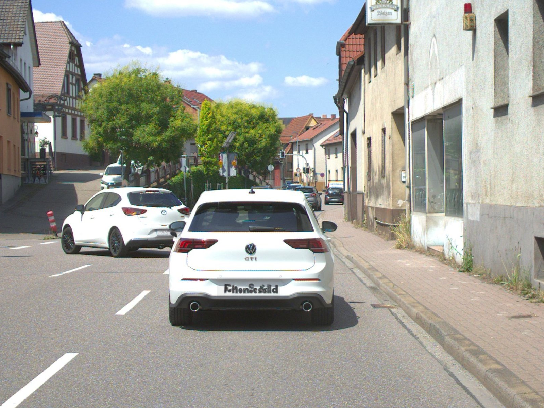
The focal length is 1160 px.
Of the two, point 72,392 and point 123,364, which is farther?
point 123,364

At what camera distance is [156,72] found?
56.5m

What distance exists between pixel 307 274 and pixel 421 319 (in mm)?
1844

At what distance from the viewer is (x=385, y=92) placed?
104 feet

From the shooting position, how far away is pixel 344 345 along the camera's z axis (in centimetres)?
1090

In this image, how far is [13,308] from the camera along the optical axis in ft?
45.2

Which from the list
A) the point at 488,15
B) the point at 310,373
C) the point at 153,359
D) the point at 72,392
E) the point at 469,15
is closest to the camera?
the point at 72,392

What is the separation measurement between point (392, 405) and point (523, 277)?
654 cm

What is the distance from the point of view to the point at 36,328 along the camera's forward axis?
1203 centimetres

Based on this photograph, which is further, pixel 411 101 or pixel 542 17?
pixel 411 101

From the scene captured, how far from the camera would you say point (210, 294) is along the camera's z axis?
11.4 metres

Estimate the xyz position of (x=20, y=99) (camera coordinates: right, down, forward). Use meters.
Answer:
(-11.91, -4.90, 55.30)

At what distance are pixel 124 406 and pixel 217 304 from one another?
3686 mm

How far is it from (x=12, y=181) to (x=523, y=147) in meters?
40.8

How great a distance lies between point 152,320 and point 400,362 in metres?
3.71

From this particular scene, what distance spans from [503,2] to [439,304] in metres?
4.53

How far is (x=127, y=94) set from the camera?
55.7 m

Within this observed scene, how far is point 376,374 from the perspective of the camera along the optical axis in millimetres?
9271

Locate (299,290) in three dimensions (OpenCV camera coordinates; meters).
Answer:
(0.27, 0.84, 11.41)

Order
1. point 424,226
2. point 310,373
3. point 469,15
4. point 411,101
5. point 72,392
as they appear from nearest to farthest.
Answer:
point 72,392
point 310,373
point 469,15
point 424,226
point 411,101

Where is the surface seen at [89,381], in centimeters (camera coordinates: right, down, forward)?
(-137, 133, 879)

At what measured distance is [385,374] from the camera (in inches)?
364

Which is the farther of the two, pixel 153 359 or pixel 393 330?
pixel 393 330
